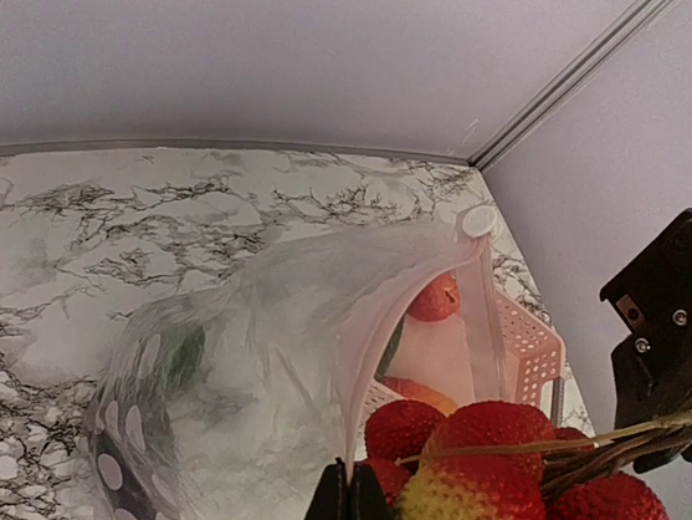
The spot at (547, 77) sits 64.8 centimetres from the camera.
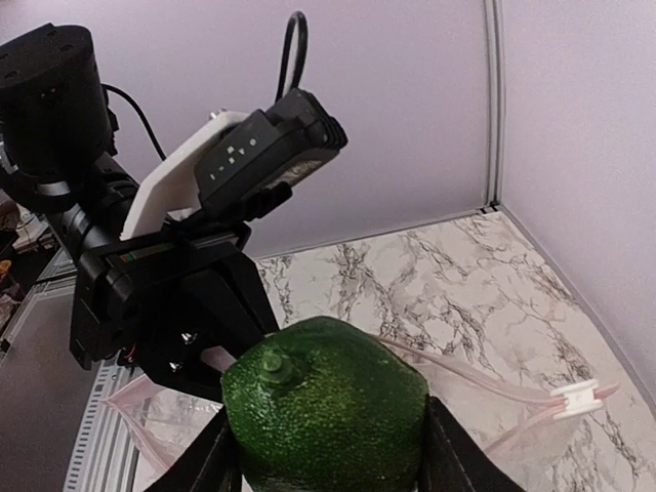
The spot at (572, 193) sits 47.8 centimetres from the camera.
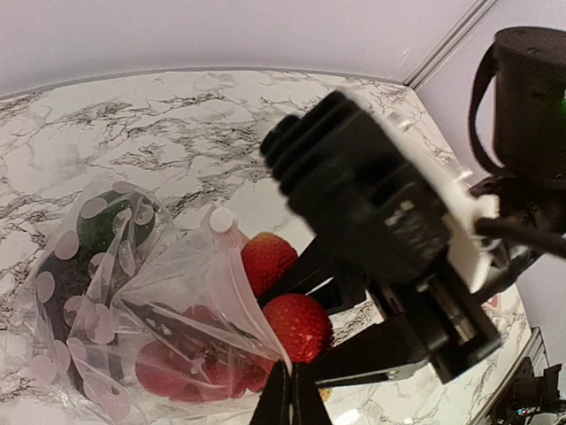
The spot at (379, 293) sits 11.7 centimetres from the camera.
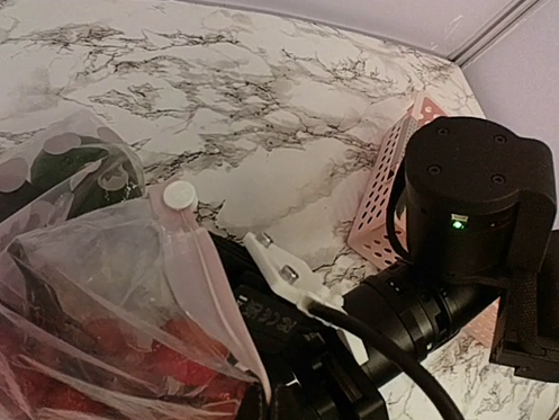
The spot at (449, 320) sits 18.4 centimetres from the camera.
